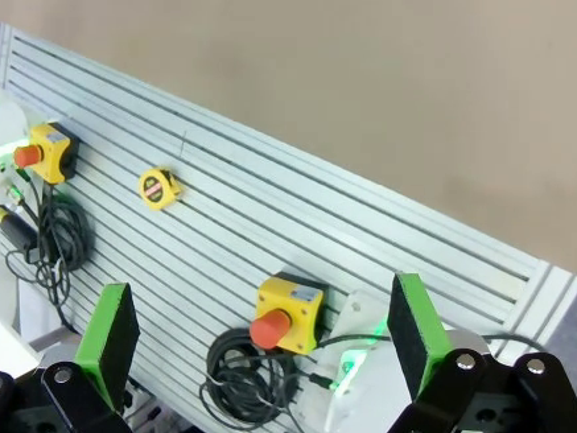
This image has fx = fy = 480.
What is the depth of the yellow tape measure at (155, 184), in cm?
70.7
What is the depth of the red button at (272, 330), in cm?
53.8
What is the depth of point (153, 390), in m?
0.813
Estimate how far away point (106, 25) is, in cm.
51.4
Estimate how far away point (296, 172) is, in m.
0.578
